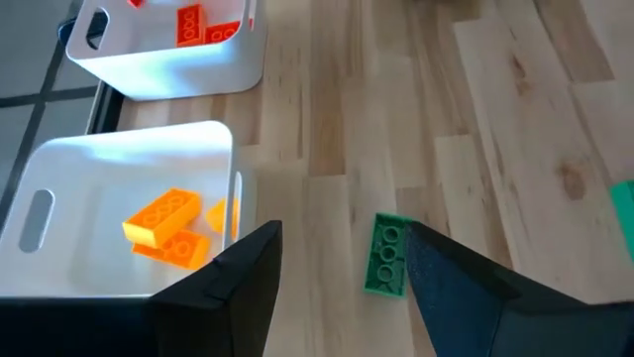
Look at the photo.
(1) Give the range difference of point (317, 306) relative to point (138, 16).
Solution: Roughly -14.3 cm.
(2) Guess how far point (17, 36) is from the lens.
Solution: Roughly 194.6 cm.
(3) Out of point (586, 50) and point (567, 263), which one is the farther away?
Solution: Point (586, 50).
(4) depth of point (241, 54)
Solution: Roughly 32.4 cm.
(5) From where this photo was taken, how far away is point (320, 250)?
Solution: Roughly 29.5 cm.
